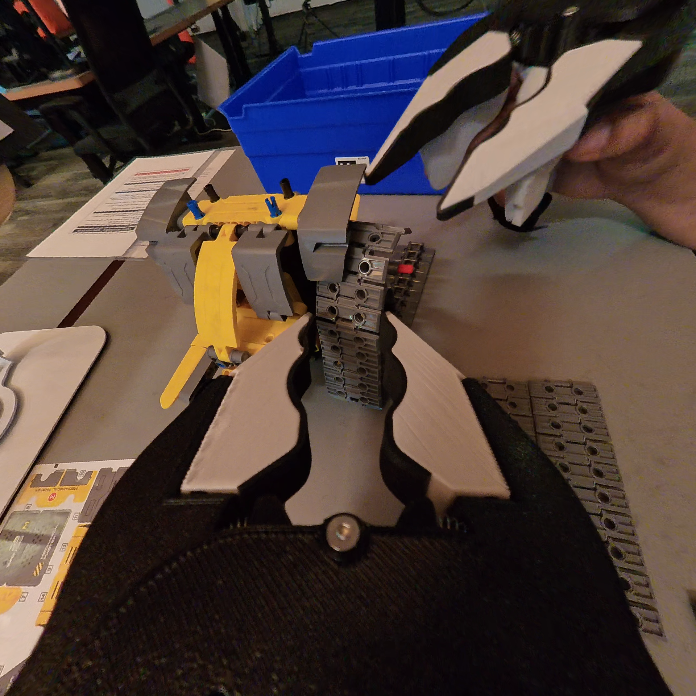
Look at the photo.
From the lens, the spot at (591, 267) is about 24.4 cm away.
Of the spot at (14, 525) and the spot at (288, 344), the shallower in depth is the spot at (288, 344).
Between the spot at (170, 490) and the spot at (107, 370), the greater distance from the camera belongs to the spot at (107, 370).
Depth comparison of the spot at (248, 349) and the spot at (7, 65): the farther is the spot at (7, 65).
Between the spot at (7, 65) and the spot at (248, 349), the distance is 253.7 cm.
